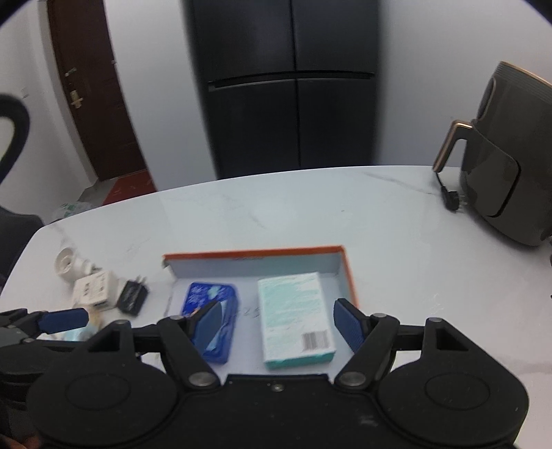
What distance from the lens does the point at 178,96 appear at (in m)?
0.956

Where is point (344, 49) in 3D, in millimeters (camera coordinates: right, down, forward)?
(303, -881, 893)

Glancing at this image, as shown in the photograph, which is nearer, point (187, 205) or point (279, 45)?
point (187, 205)

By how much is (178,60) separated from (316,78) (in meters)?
0.619

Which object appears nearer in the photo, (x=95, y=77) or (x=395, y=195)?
(x=395, y=195)

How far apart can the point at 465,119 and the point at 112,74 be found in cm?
224.9

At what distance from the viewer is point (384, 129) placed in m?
1.162

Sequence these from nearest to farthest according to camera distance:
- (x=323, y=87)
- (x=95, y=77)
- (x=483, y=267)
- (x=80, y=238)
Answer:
1. (x=483, y=267)
2. (x=80, y=238)
3. (x=323, y=87)
4. (x=95, y=77)

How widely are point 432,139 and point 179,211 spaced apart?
0.930 meters

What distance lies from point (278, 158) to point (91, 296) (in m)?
1.151

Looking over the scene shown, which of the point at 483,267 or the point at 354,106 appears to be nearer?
the point at 483,267

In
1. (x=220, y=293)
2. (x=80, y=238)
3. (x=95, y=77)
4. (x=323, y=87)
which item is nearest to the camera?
(x=220, y=293)

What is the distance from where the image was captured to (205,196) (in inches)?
18.79

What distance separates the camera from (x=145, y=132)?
104.1cm

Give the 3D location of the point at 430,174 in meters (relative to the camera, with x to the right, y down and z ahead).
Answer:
(0.339, -0.154, 0.487)

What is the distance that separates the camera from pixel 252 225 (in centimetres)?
41.1

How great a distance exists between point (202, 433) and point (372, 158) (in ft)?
4.945

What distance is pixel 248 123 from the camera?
112.4 centimetres

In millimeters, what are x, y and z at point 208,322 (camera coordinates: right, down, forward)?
(-32, 36, 112)

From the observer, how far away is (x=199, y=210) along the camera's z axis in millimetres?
449

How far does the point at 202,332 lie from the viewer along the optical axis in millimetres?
104

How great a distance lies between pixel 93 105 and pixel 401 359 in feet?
8.141

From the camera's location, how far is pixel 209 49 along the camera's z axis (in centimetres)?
85.1
